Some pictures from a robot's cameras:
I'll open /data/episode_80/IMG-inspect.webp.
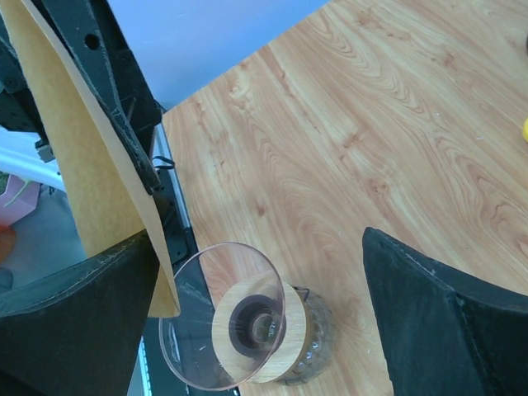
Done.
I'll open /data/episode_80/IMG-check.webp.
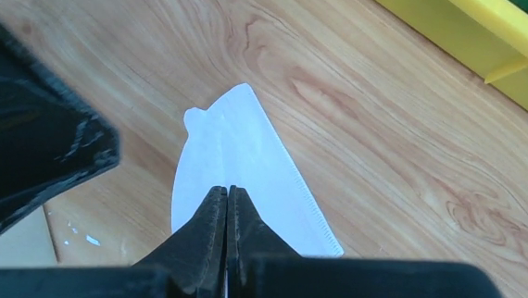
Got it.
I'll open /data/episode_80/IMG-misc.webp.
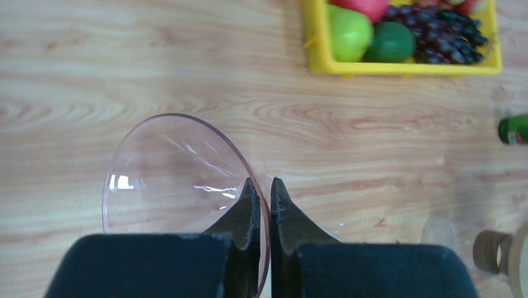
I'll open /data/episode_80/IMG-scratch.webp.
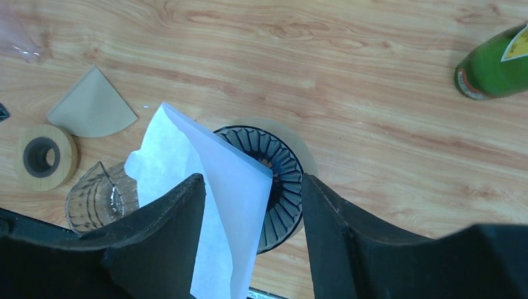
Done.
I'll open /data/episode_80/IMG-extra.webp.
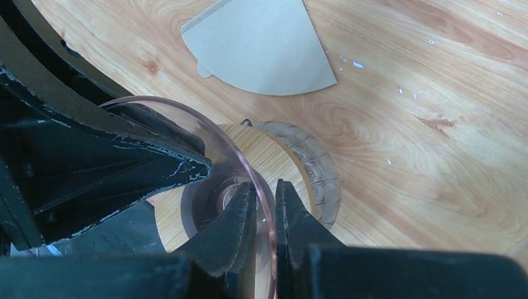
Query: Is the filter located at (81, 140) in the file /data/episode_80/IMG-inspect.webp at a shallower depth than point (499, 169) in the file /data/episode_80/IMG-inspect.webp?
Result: Yes
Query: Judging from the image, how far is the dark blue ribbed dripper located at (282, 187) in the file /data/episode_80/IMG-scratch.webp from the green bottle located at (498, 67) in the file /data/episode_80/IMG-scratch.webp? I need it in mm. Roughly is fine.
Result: About 258 mm
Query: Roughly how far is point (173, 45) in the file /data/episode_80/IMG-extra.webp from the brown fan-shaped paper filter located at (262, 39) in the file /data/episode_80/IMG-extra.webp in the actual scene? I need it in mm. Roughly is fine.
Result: About 92 mm
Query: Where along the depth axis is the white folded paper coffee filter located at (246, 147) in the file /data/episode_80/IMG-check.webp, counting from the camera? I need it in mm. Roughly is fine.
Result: About 232 mm
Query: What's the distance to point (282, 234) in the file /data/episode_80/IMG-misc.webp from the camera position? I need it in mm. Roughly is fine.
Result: About 75 mm
